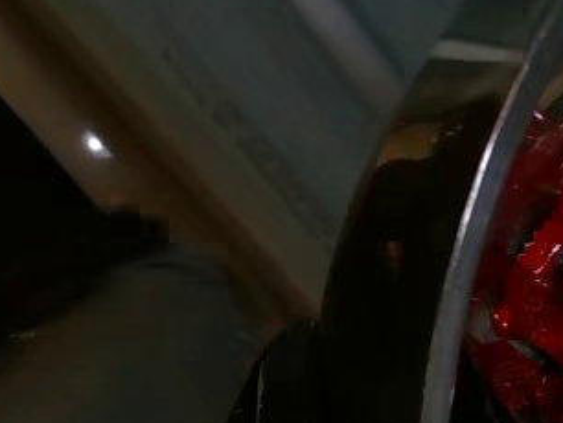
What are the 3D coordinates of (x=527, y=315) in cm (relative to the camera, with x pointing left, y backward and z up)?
(-4.7, -14.2, -2.0)

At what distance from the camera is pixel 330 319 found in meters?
0.085

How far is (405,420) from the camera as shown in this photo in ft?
0.231

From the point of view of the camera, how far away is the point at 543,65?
6.7 centimetres

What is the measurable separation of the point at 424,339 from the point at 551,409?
9.0cm

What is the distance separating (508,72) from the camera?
6.8 cm

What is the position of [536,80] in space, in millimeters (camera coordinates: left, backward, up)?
(-23, -67, 12)

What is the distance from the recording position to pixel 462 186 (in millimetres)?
67

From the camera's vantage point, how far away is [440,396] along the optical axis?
0.225 feet

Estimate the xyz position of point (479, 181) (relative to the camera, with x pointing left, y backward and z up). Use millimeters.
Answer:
(-17, -66, 3)

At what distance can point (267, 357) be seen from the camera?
86 mm

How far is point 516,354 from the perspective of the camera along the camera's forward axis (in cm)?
14.3

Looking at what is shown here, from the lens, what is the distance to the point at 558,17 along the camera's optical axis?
0.219 feet
